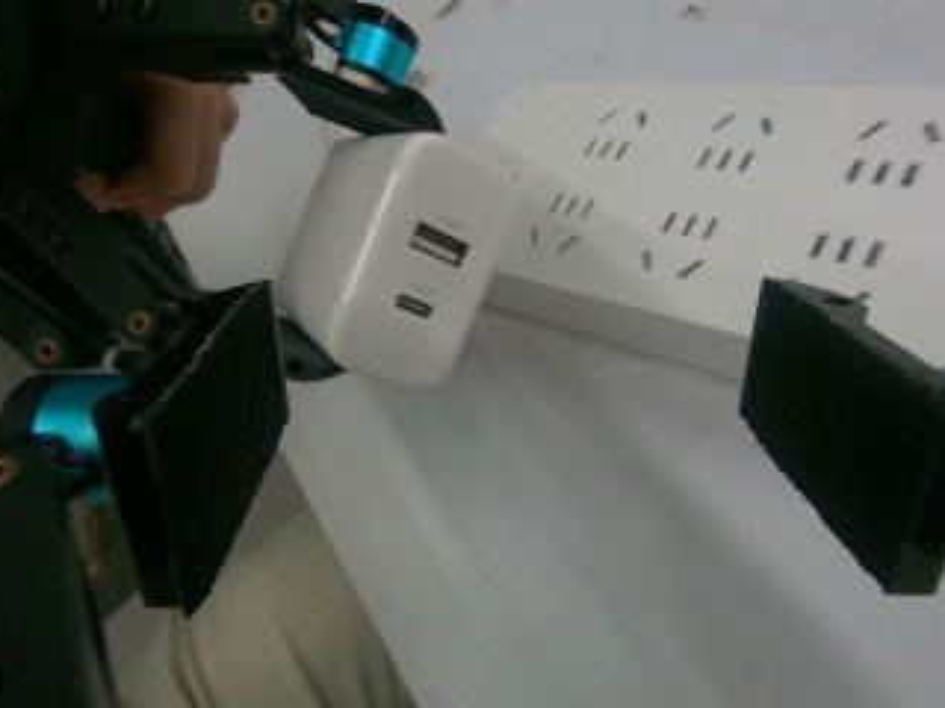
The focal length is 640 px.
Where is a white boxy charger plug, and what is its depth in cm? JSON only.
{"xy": [397, 246], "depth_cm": 12.0}
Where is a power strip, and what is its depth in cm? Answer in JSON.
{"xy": [896, 196], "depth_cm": 16.0}
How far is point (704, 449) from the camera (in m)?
0.182
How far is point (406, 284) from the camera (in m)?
0.122
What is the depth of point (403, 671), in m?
0.193
